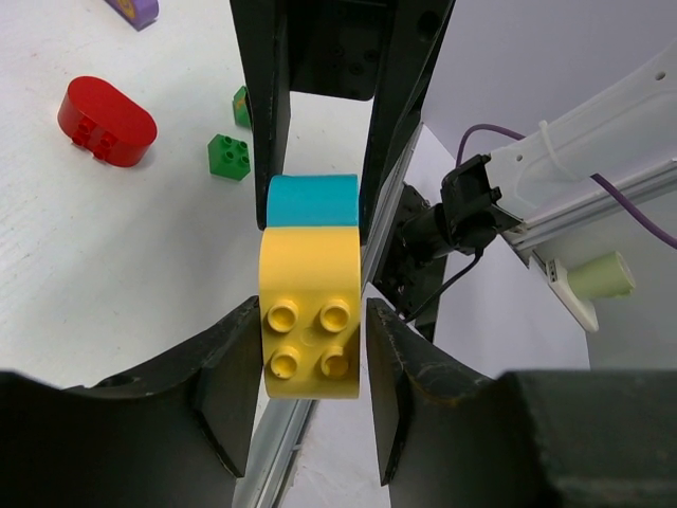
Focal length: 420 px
<question>The teal lego at pixel [312, 201] closer than 0.09 metres to the lens?</question>
<answer>No</answer>
<question>Which is at a greater distance from the camera, pixel [216, 248] or the yellow lego at pixel [309, 339]?</question>
<answer>Pixel [216, 248]</answer>
<question>What distance separates pixel [581, 350] from the camera?</question>
<answer>Around 0.872 metres</answer>
